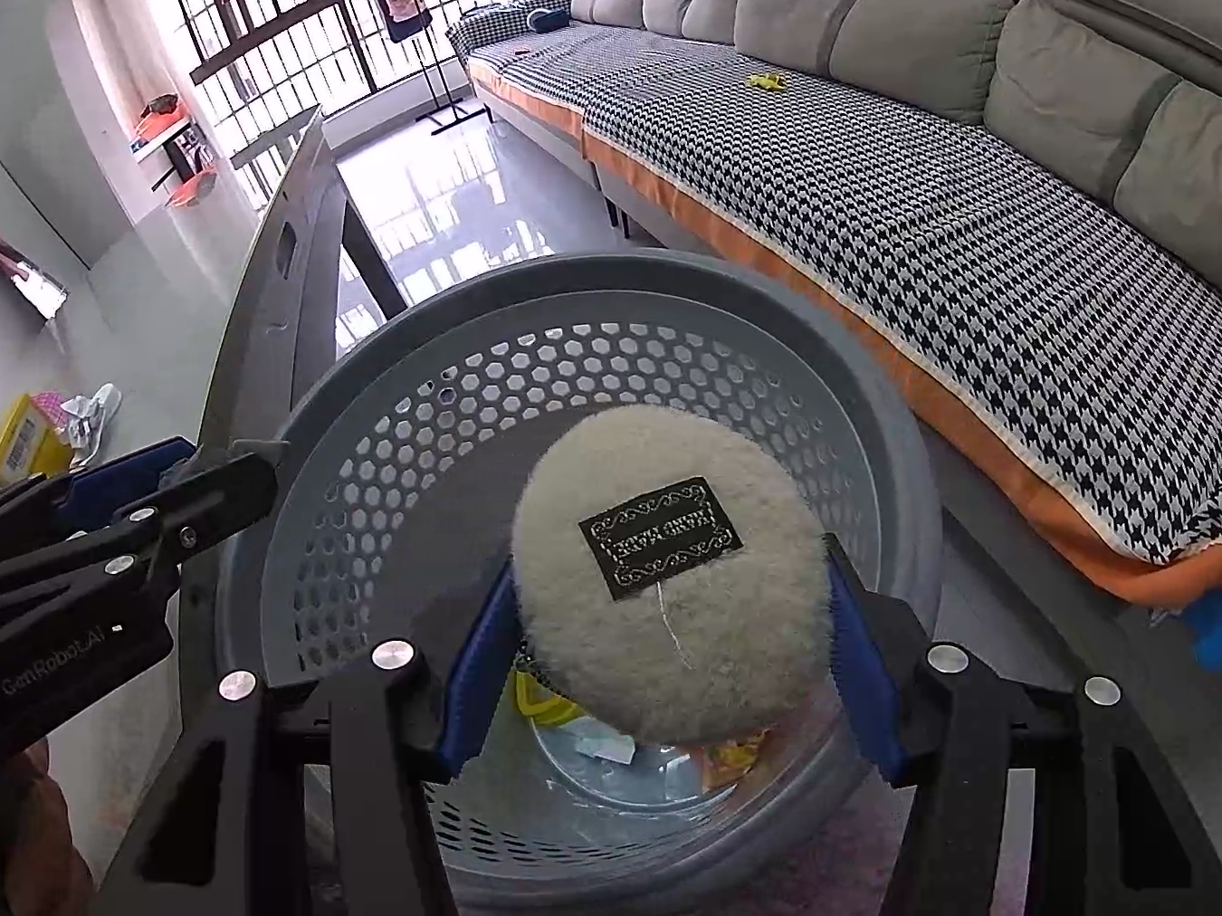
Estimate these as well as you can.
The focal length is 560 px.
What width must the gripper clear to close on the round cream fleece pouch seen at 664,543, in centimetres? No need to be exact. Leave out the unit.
6

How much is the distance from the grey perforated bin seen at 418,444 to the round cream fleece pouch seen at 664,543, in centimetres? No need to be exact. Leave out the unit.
22

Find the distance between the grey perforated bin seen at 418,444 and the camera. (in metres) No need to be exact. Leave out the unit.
0.27

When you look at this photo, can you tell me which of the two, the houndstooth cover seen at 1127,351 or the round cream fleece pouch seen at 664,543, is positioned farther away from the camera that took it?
houndstooth cover

